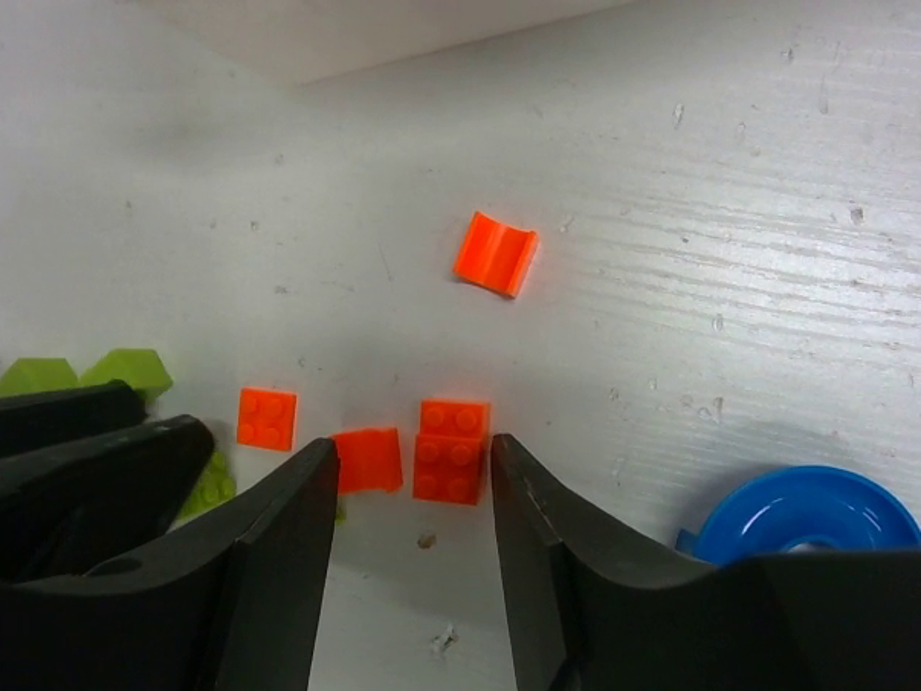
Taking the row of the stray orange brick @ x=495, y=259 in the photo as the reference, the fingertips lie below it.
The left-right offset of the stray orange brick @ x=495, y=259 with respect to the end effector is 20 millimetres right.
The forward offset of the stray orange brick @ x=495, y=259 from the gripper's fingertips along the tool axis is 34 millimetres.
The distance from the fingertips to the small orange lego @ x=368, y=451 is 16 millimetres.
